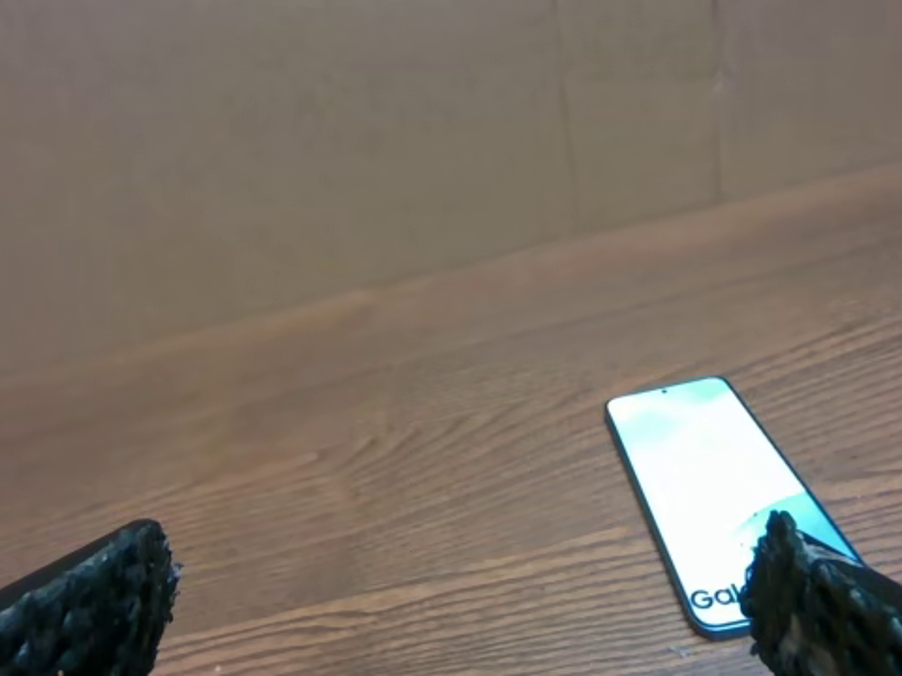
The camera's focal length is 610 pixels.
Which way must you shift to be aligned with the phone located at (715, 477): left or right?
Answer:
Right.
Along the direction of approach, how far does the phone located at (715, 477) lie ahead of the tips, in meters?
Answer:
Around 0.175 m.
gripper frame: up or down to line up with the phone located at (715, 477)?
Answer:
Down.
